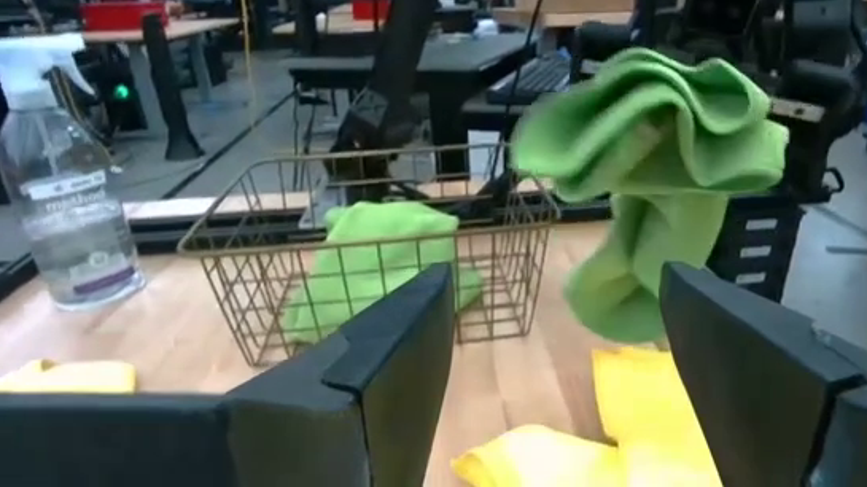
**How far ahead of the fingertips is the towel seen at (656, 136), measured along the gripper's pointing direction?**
128 mm

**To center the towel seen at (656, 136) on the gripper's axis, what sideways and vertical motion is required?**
54 mm to the right, 7 mm up

